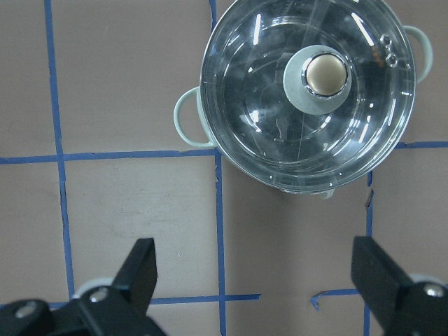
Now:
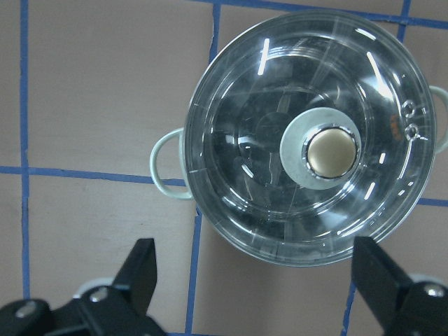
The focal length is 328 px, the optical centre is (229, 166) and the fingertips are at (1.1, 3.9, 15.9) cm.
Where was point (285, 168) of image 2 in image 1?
[290, 99]
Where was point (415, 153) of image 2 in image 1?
[400, 79]
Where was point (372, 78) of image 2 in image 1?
[353, 24]
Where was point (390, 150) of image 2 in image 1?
[378, 80]
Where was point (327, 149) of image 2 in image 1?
[321, 70]
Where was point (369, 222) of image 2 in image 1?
[371, 148]
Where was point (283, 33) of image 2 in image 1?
out of view
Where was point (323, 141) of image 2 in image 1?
[317, 64]
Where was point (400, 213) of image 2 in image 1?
[396, 134]
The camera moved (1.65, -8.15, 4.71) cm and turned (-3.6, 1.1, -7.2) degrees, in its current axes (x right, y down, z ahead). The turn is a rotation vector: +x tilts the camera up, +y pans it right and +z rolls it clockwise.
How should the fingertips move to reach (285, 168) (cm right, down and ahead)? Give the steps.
In image 1: (290, 99)
Lens distortion: small
Without the rotation = (290, 99) rotated by (3.6, -1.1, 7.2) degrees = (294, 85)
Shift in y = 85 − 168 = -83 px
Pixels from centre = 85 − 166 = -81 px
Depth = (focal length × move down − pixels from centre × move ahead) ÷ shift = (328 × (-8.15) − (-81) × 4.71) ÷ (-83) = (-2673.2 − (-381.51)) ÷ (-83) = -2291.69 ÷ (-83) = 27.6 cm
Right of the camera = (x − centre x) × depth ÷ focal length = (285 − 229) × 27.6 ÷ 328 = 4.7 cm
Down from the camera = (y − centre y) × depth ÷ focal length = (168 − 166) × 27.6 ÷ 328 = 0.2 cm
Offset = (right, down, depth) − fingertips = (4.7, 0.2, 27.6) − (1.1, 3.9, 15.9) = (3.6, -3.7, 11.7) cm
Would closing now pinch that exact spot? no
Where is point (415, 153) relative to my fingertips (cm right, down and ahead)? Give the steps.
In image 1: (400, 79)
Lens distortion: small
Without the rotation = (400, 79) rotated by (3.6, -1.1, 7.2) degrees = (406, 80)
Shift in y = 80 − 153 = -73 px
Pixels from centre = 80 − 166 = -86 px
Depth = (focal length × move down − pixels from centre × move ahead) ÷ shift = (328 × (-8.15) − (-86) × 4.71) ÷ (-73) = (-2673.2 − (-405.06)) ÷ (-73) = -2268.14 ÷ (-73) = 31.1 cm
Right of the camera = (x − centre x) × depth ÷ focal length = (415 − 229) × 31.1 ÷ 328 = 17.6 cm
Down from the camera = (y − centre y) × depth ÷ focal length = (153 − 166) × 31.1 ÷ 328 = -1.2 cm
Offset = (right, down, depth) − fingertips = (17.6, -1.2, 31.1) − (1.1, 3.9, 15.9) = (16.5, -5.1, 15.2) cm
Would closing now pinch that exact spot? no
